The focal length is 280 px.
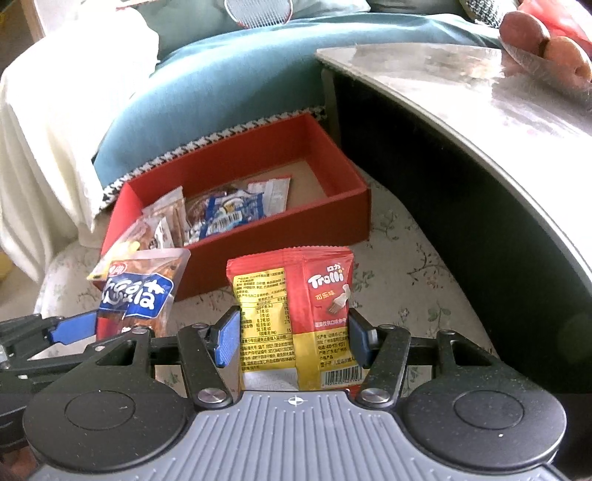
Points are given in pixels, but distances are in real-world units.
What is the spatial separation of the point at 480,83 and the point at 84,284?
0.55m

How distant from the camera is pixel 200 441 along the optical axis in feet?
0.14

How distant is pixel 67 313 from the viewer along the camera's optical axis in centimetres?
28.5

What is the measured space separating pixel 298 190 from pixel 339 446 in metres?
0.31

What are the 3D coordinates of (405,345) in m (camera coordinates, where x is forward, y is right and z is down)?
(0.080, 0.035, 0.030)

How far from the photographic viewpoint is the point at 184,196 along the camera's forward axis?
1.206 ft

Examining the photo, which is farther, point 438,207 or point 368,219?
point 368,219

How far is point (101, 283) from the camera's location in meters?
0.21

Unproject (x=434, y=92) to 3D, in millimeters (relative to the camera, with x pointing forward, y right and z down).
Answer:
(177, 113, -129)

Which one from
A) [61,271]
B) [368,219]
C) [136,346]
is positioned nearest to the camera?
[136,346]

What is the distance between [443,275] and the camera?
230mm

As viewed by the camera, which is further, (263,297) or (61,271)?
(61,271)

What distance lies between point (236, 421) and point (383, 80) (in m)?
0.26

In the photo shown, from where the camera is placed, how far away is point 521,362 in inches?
5.59

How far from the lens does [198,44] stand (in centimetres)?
53.8

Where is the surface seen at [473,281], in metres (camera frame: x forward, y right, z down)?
(0.195, 0.146, 0.025)

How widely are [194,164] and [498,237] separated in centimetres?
35.0

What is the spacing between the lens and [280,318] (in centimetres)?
12.8

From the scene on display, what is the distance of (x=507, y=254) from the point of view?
13.8 cm

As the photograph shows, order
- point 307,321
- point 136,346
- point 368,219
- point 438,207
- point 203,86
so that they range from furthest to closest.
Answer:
point 203,86, point 368,219, point 438,207, point 307,321, point 136,346

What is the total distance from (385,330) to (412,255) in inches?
6.91

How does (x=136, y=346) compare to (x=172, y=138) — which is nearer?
(x=136, y=346)

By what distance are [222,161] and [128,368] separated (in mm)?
332
